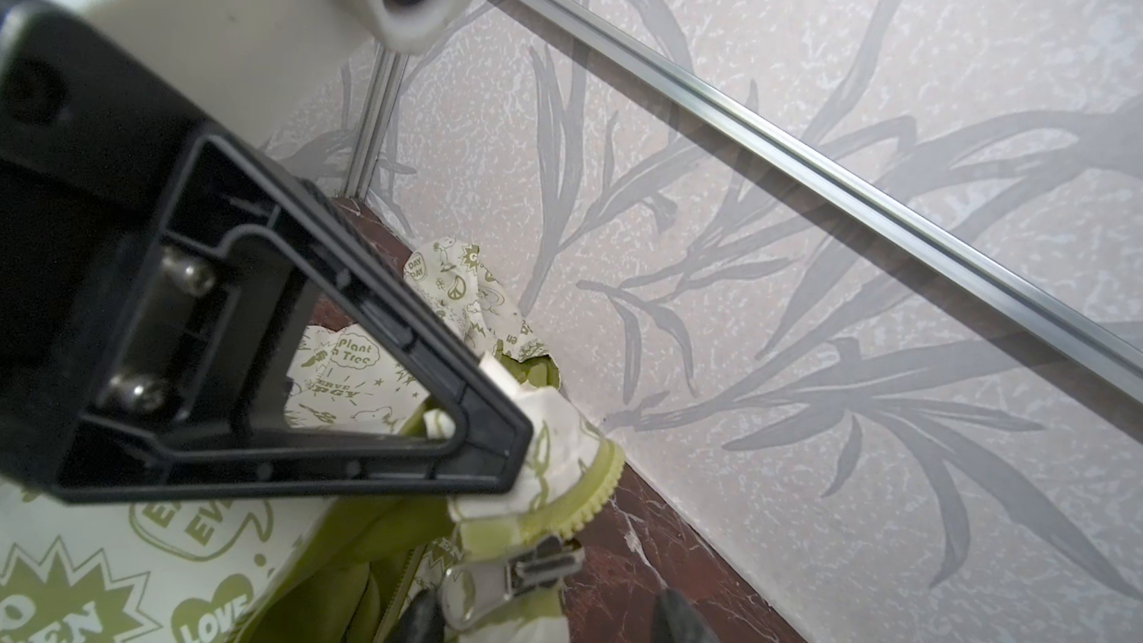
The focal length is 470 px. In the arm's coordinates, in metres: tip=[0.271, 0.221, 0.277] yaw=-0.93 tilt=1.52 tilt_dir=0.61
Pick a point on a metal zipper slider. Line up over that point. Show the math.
Metal zipper slider: at (527, 570)
Going straight down, the gripper lands at: (528, 623)
Gap right in the picture ≈ -0.004 m
Gap up in the picture ≈ 0.006 m
Picture right, in the arm's axes = (cos(yaw), sin(yaw)) = (cos(-0.93), sin(-0.93)) = (0.598, -0.802)
Picture up, in the arm's axes = (-sin(yaw), cos(yaw)) = (0.802, 0.598)
Move = gap right × picture right + gap up × picture up = -0.004 × (0.598, -0.802) + 0.006 × (0.802, 0.598) = (0.002, 0.007) m
New position = tip + move = (0.271, 0.221) + (0.002, 0.007) = (0.273, 0.228) m
Length of the move = √(0.002² + 0.007²) = 0.007 m
Lined up before the move (within 0.02 m)? 0.007 < 0.02, so yes
